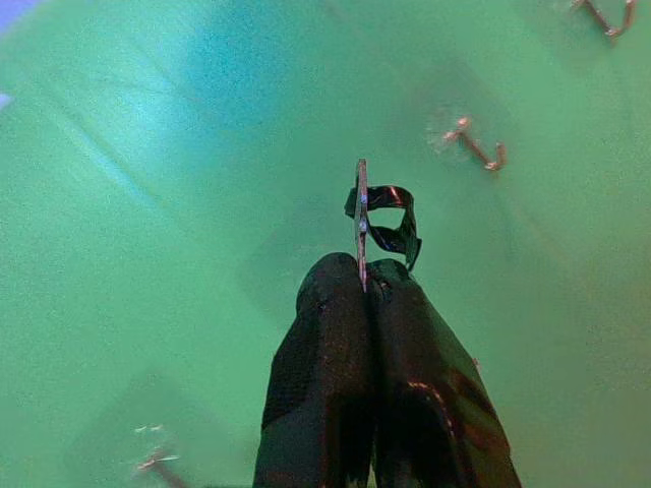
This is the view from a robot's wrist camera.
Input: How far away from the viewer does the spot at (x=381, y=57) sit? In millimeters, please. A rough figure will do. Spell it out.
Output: One hundred seventy-six millimetres
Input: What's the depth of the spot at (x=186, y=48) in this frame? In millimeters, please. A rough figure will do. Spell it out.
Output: One hundred sixty-six millimetres
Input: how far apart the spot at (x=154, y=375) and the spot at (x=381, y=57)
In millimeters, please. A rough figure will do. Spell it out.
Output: One hundred sixty-three millimetres
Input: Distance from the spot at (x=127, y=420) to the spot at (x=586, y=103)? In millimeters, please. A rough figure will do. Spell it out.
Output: Two hundred forty-four millimetres
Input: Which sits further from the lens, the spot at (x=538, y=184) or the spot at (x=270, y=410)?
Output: The spot at (x=538, y=184)
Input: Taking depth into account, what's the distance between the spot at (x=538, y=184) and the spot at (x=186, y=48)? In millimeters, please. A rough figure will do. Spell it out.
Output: One hundred sixty-two millimetres
